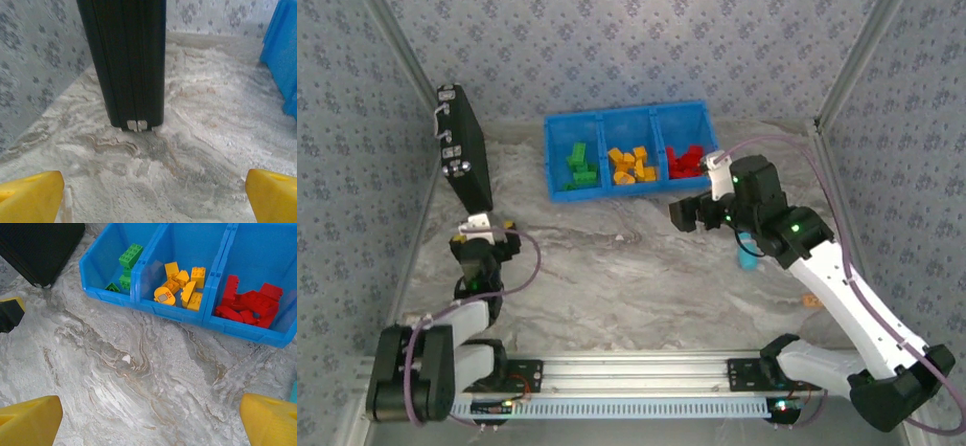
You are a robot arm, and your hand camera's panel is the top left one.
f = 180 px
the black flat case @ (125,61) left/right of gripper: left
gripper advance to level with the black flat case @ (125,61) (cm): 9
